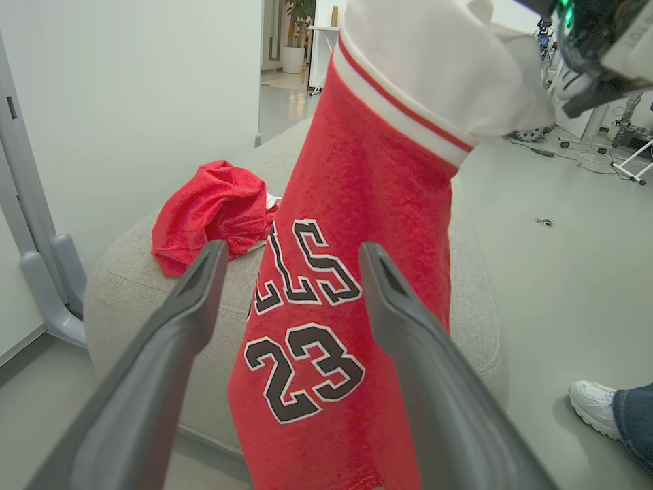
Depth estimate for point column 10, row 428, please. (Unit: inches) Roughly is fine. Answer in JSON. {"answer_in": 20}
Report the depth value at point column 626, row 385. (Unit: inches) Roughly is fine. Answer in JSON. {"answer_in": 33}
Which object, point column 535, row 158 or point column 39, row 112, has more distance to the camera? Answer in JSON. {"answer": "point column 535, row 158"}
How far is point column 475, row 91 from me, looking through this camera? (Unit: inches) Roughly is fine. Answer in JSON. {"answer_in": 6}
Kindly provide the distance between point column 475, row 91 and point column 476, row 343. (Unit: inches) Roughly is fine. Answer in JSON. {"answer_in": 12}
which is nearer, point column 617, row 269 or point column 476, row 343
Answer in JSON. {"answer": "point column 476, row 343"}
How much is the distance from point column 626, row 385 to point column 535, row 158? (Unit: inches) Roughly is fine. Answer in JSON. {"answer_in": 85}
Give me the direct distance from point column 617, row 269 to point column 39, row 112. (Unit: inches) Roughly is fine. Answer in JSON. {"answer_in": 70}
